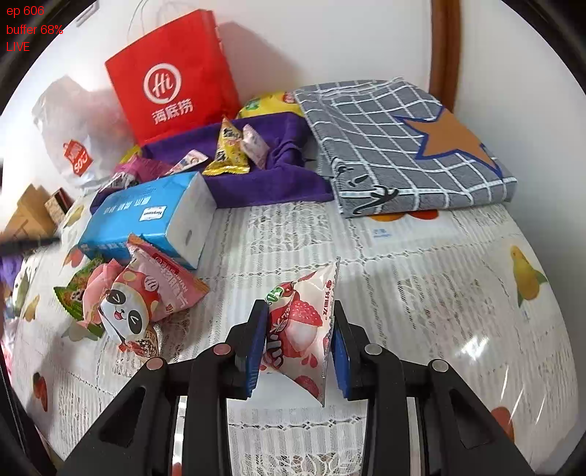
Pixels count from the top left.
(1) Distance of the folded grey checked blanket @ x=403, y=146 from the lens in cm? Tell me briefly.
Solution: Somewhere near 25.3 centimeters.
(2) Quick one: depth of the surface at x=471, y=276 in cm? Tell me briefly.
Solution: Approximately 15.2 centimeters.
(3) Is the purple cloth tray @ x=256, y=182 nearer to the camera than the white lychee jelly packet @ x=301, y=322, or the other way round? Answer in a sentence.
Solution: That would be the white lychee jelly packet.
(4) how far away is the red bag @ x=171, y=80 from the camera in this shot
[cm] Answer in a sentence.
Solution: The depth is 27.0 centimeters.
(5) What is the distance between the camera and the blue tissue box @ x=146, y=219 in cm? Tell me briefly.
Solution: Close to 15.8 centimeters.
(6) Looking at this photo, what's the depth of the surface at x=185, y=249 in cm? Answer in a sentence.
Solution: I'd say 17.6 centimeters.
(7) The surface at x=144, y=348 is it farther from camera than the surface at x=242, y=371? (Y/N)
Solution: Y.
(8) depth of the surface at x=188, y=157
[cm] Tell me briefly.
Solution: Close to 29.9 centimeters.
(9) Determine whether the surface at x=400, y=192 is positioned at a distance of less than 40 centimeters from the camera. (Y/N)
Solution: Y.
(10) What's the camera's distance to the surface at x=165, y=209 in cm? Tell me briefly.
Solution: 16.3 centimeters, roughly.
